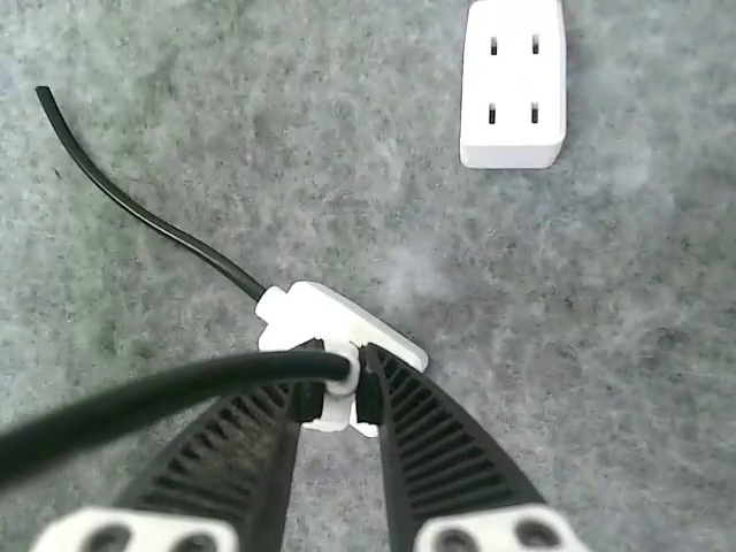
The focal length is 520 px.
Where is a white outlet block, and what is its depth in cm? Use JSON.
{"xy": [514, 81], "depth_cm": 15.1}
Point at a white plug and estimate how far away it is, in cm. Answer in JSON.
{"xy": [335, 403], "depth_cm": 12.8}
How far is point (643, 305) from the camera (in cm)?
15.9
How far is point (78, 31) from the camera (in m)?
0.207
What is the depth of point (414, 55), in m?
0.179
